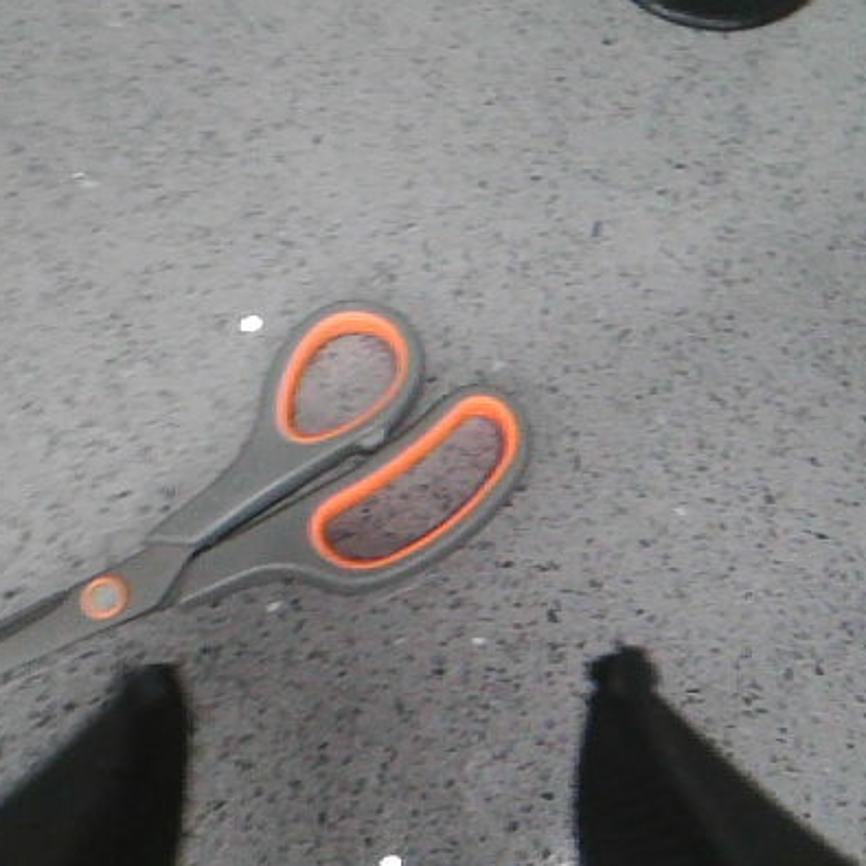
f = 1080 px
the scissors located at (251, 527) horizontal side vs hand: Left.
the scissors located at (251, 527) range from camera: 11.3in.
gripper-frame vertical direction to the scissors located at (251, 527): Down.
